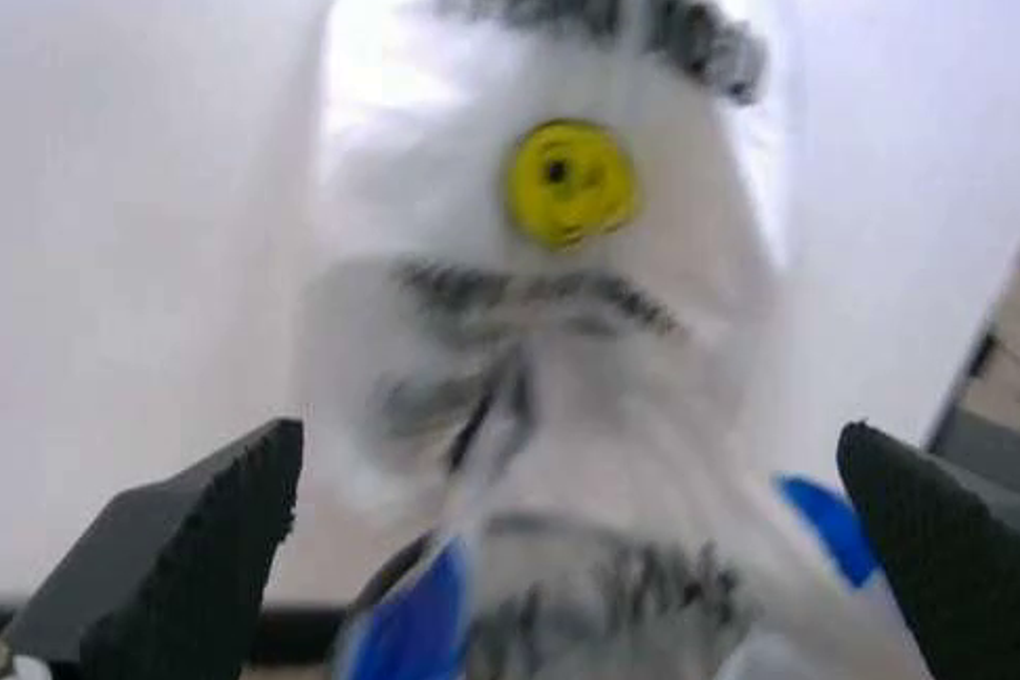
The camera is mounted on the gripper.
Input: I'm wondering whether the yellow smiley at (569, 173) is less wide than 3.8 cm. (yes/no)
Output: No
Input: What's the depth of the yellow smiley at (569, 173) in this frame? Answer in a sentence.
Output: The estimated depth of the yellow smiley at (569, 173) from the camera is 41.9 cm.
